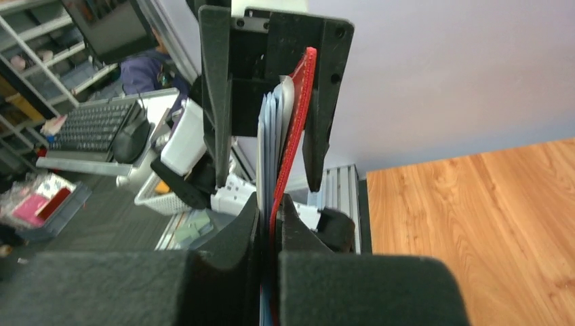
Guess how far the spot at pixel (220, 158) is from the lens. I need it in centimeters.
18.4cm or so.
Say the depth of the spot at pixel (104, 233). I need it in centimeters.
Approximately 254.2cm.
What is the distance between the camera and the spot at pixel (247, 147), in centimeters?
Estimated at 81.8cm.
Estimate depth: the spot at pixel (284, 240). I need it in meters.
Its depth is about 0.086m.
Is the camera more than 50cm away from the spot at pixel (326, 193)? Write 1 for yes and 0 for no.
1
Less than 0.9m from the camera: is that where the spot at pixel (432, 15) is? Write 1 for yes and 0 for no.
1
